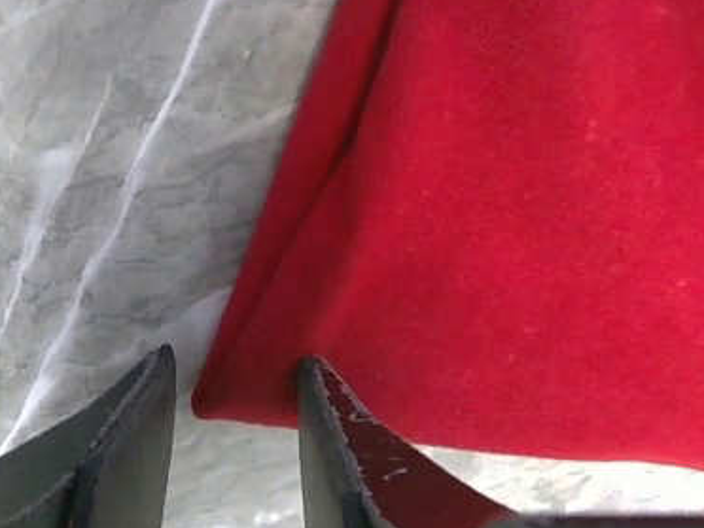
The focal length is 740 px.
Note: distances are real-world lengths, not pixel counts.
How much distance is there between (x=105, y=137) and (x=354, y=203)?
48 mm

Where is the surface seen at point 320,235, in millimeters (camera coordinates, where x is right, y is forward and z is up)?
(-6, 146, 5)

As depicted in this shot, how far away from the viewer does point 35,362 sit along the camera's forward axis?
5.35 inches

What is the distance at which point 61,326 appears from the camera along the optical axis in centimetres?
13.5

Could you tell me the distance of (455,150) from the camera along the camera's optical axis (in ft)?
0.49

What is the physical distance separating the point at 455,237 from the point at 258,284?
0.04 meters

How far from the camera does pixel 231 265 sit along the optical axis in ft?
0.48

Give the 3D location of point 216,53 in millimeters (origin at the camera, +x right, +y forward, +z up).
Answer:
(-24, 127, 36)

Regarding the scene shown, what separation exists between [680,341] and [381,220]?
0.304ft

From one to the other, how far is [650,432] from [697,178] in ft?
0.23

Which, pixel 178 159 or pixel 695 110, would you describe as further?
pixel 695 110

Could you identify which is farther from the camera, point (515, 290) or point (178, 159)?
point (515, 290)

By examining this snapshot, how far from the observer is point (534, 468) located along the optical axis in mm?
222

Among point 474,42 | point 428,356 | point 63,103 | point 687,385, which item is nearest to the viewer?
point 63,103

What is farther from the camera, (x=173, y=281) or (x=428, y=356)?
(x=428, y=356)

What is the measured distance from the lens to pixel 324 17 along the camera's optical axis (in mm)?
134

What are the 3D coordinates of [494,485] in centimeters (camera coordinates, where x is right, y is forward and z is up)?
(4.1, 21.7, -6.4)

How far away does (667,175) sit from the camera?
0.562 feet

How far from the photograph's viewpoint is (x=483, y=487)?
215 mm

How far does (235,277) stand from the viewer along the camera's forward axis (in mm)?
148

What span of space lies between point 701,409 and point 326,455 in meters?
0.15

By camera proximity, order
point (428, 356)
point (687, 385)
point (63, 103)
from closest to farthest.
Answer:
point (63, 103), point (428, 356), point (687, 385)

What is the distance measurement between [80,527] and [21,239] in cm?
7.6
